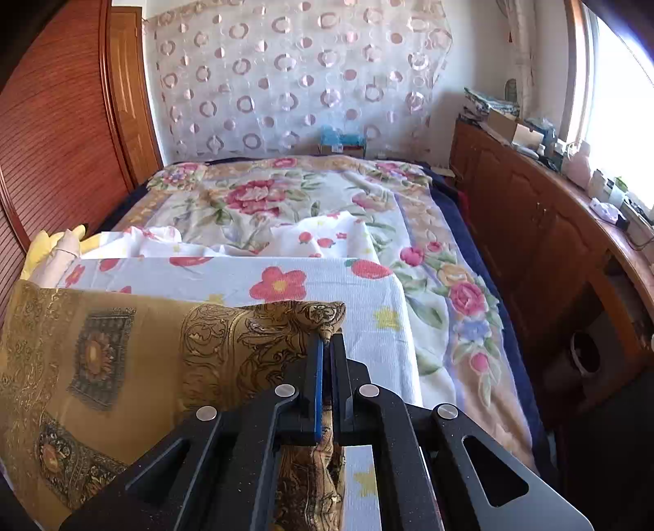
- depth of the flowered quilt at pixel (285,196): 90cm
- depth to the wooden cabinet at pixel (531,228): 81cm
- depth at the towel at pixel (265,344): 13cm
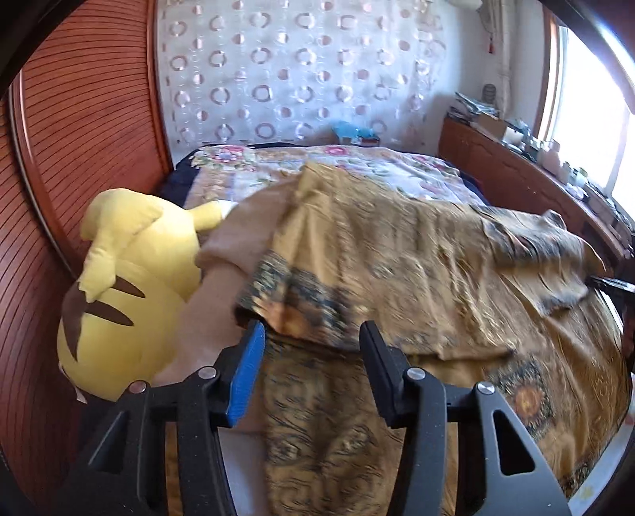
- depth of the bed at pixel (377,167): 104cm
- depth to the patterned garment at pixel (397,258): 20cm
- depth at the spot at pixel (177,295): 35cm
